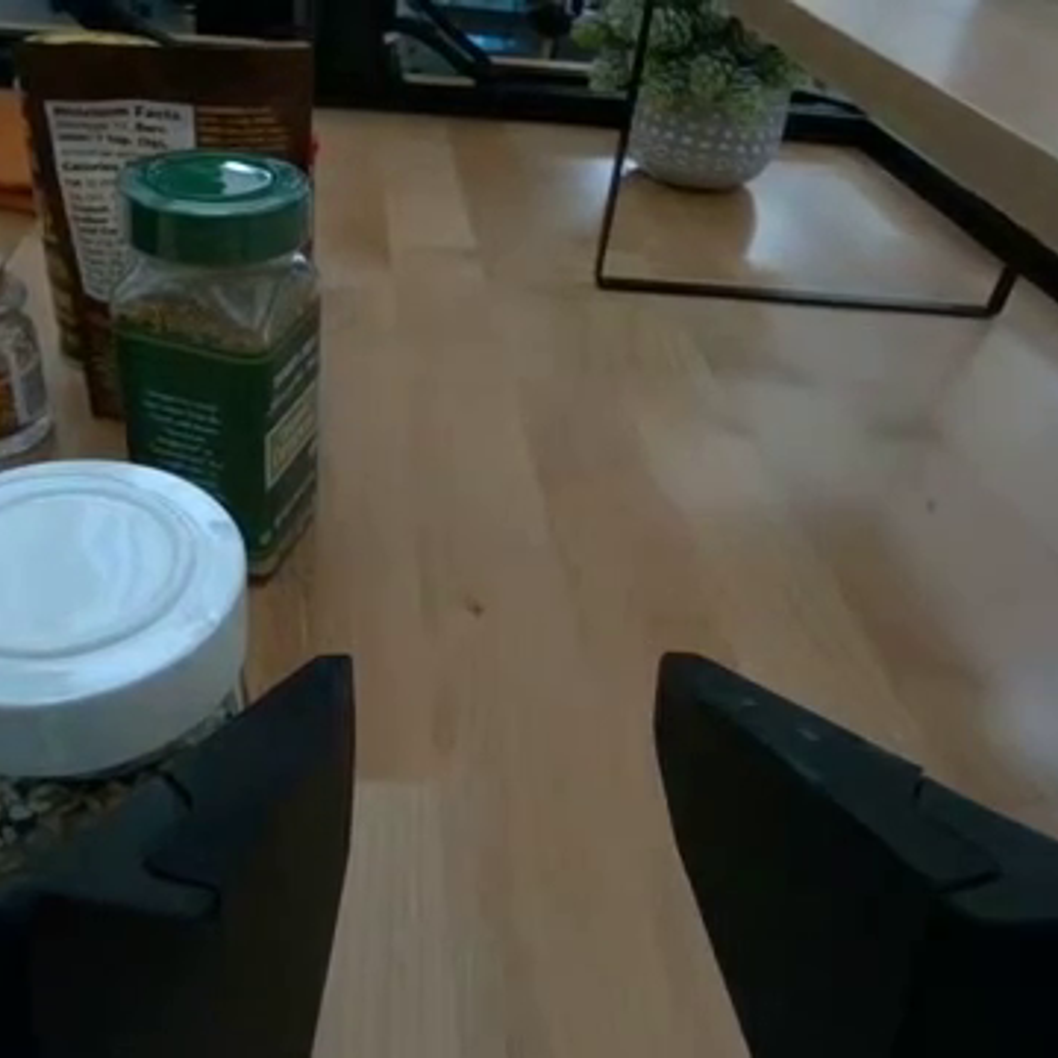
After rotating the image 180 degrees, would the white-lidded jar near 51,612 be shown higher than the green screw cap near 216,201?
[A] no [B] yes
B

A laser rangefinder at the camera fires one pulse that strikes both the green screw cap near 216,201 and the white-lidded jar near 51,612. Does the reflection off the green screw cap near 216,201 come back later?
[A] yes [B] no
A

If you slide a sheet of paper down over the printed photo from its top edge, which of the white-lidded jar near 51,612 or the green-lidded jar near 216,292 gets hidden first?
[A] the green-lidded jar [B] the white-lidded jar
A

